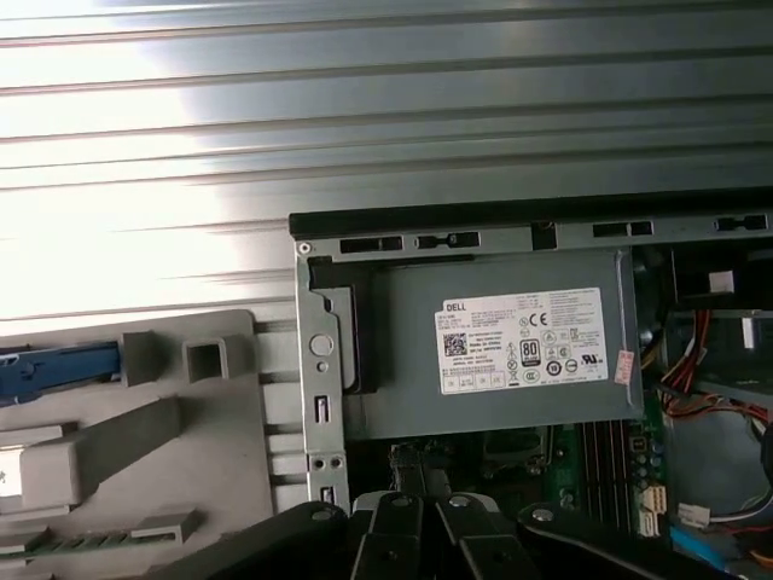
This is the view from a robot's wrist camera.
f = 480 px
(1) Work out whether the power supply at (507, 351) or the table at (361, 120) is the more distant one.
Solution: It would be the table.
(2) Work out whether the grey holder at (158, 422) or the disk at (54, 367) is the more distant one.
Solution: It would be the grey holder.
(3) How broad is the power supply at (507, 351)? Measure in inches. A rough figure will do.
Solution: Best guess: 3 inches.
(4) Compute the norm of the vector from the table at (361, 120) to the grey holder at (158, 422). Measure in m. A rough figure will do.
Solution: Straight line: 0.27 meters.
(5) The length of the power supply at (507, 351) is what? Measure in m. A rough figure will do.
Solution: Looks like 0.12 meters.
